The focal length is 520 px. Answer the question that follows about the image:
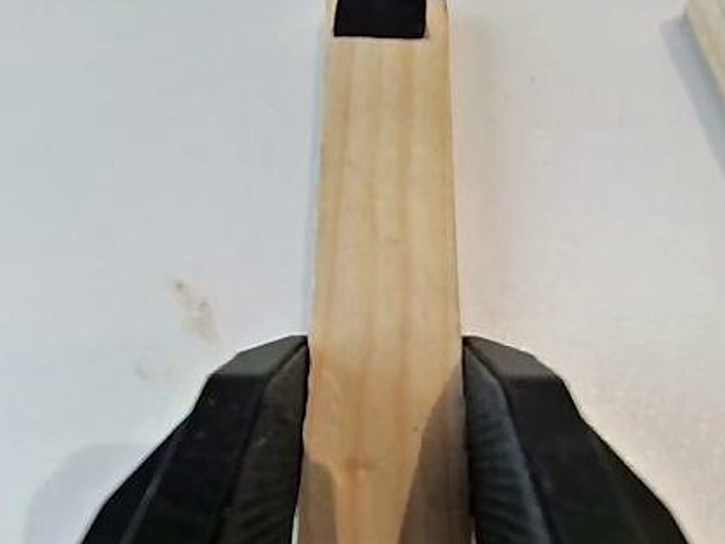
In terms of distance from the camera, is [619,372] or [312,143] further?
[312,143]

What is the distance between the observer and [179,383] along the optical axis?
0.109 m

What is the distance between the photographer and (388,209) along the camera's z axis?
107 millimetres

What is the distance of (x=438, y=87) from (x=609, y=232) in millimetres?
48

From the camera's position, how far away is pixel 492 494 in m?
0.069

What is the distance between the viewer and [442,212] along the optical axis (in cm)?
10.5

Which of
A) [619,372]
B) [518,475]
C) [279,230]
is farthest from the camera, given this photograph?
[279,230]

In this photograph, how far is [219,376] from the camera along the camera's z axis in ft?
0.249

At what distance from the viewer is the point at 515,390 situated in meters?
0.070

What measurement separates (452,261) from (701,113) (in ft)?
0.243

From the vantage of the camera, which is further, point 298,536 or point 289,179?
point 289,179

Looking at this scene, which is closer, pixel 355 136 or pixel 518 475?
pixel 518 475

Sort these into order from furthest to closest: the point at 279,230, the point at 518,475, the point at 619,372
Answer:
the point at 279,230
the point at 619,372
the point at 518,475

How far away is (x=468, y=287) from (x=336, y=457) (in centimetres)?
4.7

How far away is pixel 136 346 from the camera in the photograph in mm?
112

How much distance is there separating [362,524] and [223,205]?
7.7 cm

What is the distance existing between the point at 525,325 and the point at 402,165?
41mm

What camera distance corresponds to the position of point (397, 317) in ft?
0.316

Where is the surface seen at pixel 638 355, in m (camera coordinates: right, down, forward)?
(0.055, 0.017, 0.102)

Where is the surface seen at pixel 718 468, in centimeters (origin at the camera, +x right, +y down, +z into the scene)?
(6.6, 3.6, 9.1)

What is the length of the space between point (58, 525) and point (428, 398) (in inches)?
2.95

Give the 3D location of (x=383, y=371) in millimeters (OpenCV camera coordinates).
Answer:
(4, 18, 92)

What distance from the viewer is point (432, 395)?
89mm
